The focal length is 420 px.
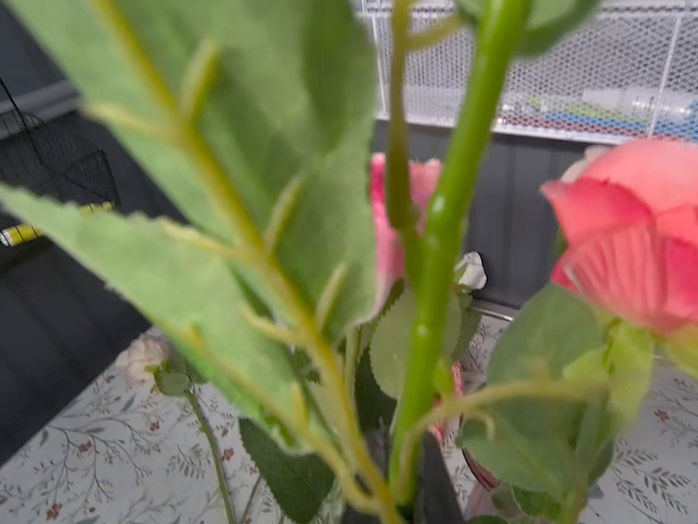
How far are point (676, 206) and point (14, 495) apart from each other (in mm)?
786

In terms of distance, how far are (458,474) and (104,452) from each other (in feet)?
1.564

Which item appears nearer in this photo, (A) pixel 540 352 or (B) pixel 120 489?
(A) pixel 540 352

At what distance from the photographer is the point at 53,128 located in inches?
25.48

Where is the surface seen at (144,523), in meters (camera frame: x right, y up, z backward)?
(-0.234, -0.284, -0.569)

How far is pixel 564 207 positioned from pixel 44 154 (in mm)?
723

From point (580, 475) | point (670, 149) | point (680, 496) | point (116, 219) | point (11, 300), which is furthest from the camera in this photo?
point (11, 300)

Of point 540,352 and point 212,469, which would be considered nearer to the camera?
point 540,352

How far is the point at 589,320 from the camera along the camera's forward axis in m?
0.127

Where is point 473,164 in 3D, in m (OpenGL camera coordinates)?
(0.018, 0.013, -0.057)

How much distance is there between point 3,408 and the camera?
0.709 meters

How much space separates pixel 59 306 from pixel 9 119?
0.904 ft

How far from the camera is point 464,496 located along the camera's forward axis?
1.657ft

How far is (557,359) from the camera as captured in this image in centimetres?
13.1

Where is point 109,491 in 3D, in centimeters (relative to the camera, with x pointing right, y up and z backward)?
(-29.3, -26.5, -60.6)

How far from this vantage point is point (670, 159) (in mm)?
113

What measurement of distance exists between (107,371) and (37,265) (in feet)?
0.613

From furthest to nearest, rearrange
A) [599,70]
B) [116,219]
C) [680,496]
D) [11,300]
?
[11,300] → [680,496] → [599,70] → [116,219]

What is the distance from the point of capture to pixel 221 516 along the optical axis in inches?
21.81

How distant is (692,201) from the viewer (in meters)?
0.108

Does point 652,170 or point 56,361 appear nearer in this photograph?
point 652,170

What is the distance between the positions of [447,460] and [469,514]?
0.076 meters

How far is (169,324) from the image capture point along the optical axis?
0.077 m
